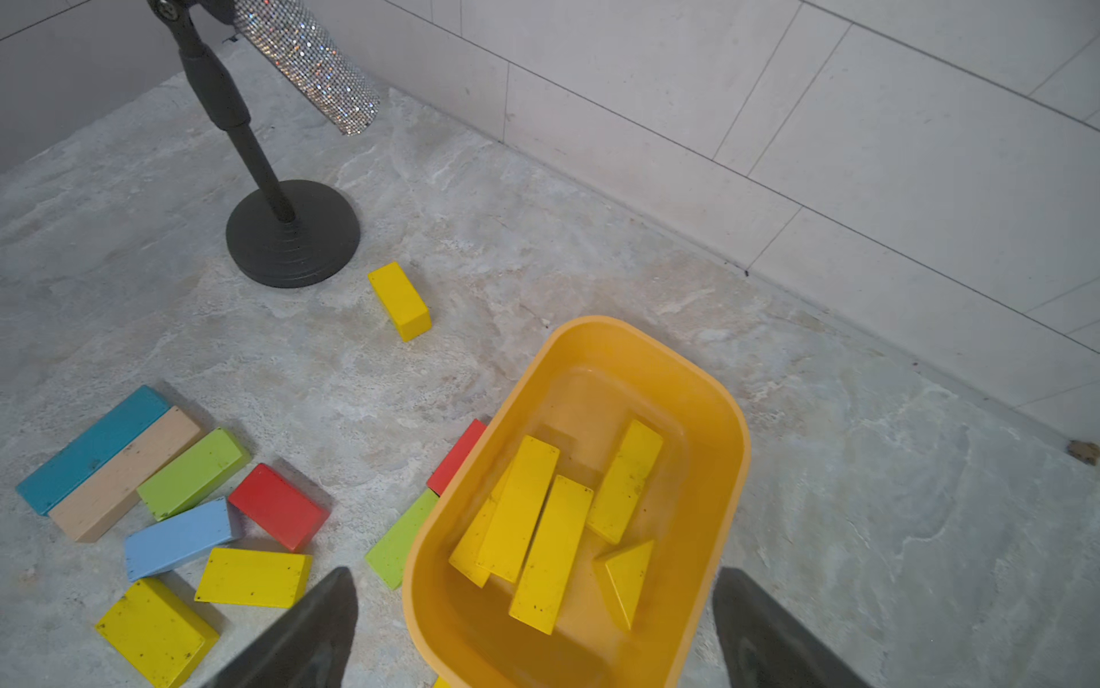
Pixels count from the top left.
is the yellow bar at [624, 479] down or up from the yellow block at [540, 591] in the photo? one word answer Up.
quick one: in the image, would the orange-yellow plastic tub at [605, 376] go down or up to get to the yellow block at [540, 591]? Down.
Is the measured width of the yellow block at [540, 591] below 2 inches? (yes/no) Yes.
